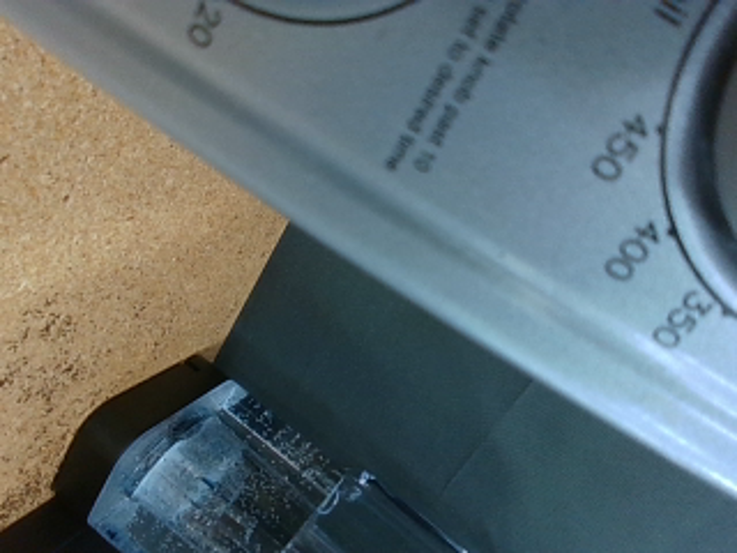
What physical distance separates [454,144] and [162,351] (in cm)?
40.3

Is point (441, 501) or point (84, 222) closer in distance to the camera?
point (84, 222)

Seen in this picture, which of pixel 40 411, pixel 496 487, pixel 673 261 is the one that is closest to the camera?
pixel 673 261

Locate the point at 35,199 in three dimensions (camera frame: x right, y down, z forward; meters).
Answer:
(-0.122, -0.026, 0.252)

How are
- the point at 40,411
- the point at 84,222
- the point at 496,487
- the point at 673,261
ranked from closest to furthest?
the point at 673,261, the point at 84,222, the point at 40,411, the point at 496,487

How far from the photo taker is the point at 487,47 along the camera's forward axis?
6.4 centimetres

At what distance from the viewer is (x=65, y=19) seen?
0.250ft

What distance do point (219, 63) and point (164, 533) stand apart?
1.349 feet

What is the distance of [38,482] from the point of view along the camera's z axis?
1.333 feet

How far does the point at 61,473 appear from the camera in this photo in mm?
418

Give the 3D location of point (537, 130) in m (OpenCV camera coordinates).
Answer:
(0.015, -0.013, 0.065)

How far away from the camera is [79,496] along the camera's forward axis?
42.0 centimetres

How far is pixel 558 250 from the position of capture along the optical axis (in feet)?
0.223

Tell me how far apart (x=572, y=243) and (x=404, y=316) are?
0.403m

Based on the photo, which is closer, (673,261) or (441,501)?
(673,261)

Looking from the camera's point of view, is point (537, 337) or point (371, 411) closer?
point (537, 337)

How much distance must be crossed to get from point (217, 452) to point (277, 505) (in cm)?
5.0

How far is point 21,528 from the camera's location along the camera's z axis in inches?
16.15

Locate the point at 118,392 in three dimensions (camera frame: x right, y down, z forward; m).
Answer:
(-0.156, 0.071, 0.423)

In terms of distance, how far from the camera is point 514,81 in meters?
0.064

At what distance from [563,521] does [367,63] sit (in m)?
0.450

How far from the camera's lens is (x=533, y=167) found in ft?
0.217

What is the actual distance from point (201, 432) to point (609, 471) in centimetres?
25.6
